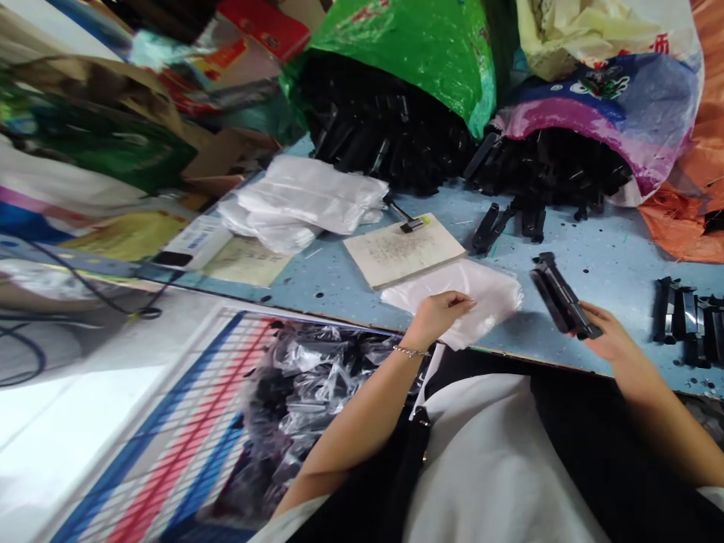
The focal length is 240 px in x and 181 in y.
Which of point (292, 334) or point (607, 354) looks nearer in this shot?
point (607, 354)

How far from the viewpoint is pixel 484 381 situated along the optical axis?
0.40 m

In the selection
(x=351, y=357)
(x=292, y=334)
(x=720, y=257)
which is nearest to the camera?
(x=720, y=257)

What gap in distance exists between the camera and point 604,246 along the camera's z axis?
1.124 feet

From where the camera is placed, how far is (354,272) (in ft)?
1.82

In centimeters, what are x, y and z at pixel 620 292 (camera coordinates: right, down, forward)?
(45.4, 5.5, 29.5)

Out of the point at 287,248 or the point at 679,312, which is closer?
the point at 679,312

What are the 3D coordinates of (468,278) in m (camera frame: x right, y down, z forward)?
(0.176, 0.018, 0.426)

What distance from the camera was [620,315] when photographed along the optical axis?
282 millimetres

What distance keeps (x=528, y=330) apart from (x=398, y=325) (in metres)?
0.23

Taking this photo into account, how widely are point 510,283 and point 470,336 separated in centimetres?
14.7

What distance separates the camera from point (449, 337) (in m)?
0.40

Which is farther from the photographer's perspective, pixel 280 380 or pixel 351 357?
pixel 280 380

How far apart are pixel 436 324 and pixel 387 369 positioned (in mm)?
96

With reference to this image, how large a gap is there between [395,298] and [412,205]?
292mm

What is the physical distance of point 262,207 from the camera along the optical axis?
0.60 meters

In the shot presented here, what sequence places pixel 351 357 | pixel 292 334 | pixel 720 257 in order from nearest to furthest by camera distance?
pixel 720 257 < pixel 351 357 < pixel 292 334

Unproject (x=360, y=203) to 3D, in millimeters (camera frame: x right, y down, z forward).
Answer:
(-3, -179, 548)

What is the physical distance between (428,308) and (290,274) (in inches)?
12.93

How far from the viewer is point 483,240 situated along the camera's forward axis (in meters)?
0.44

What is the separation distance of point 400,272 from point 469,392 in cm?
31.6

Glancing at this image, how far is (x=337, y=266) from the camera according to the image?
57.6 cm

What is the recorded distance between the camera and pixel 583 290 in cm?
32.8
